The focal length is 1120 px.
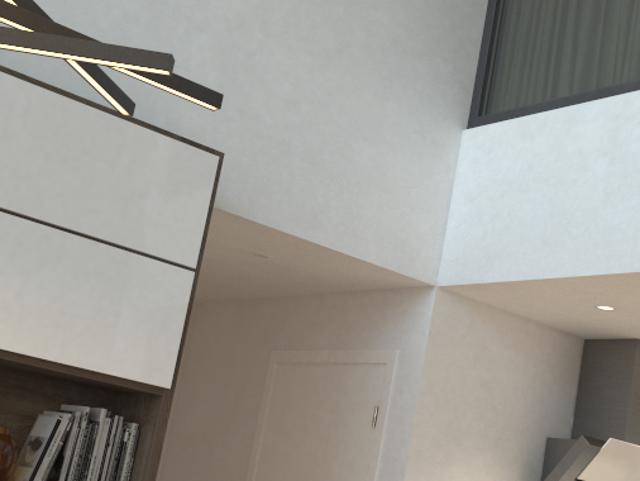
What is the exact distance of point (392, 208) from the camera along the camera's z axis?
4586 millimetres

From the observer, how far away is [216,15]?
4162 millimetres

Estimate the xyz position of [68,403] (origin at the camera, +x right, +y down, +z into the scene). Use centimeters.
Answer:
(-82, 53, 368)

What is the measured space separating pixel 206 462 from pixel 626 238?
2710 millimetres

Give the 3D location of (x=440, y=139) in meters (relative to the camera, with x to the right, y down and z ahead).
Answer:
(0.51, -0.43, 4.77)

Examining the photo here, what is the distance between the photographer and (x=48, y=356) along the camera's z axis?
130 inches

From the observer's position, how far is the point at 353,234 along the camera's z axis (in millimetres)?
4455

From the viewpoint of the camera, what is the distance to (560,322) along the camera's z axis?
493cm

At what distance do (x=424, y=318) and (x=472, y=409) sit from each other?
0.45 m

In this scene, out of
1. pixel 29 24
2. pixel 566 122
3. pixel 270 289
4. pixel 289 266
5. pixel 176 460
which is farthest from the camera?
pixel 176 460

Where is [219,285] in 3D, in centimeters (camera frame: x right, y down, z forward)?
(-50, 23, 561)

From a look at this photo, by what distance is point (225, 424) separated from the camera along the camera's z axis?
5701mm

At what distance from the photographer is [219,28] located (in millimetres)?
4163

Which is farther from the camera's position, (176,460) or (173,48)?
(176,460)

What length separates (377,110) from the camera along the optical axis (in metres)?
4.58

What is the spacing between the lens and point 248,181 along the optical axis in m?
4.18

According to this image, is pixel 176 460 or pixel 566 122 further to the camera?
pixel 176 460

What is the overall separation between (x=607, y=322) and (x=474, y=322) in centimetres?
57

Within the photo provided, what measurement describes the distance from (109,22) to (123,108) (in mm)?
1829

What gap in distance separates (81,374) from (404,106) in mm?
1918

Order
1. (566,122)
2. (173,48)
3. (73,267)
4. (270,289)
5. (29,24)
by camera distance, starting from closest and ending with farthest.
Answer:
1. (29,24)
2. (73,267)
3. (173,48)
4. (566,122)
5. (270,289)

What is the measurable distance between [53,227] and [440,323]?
6.20 feet
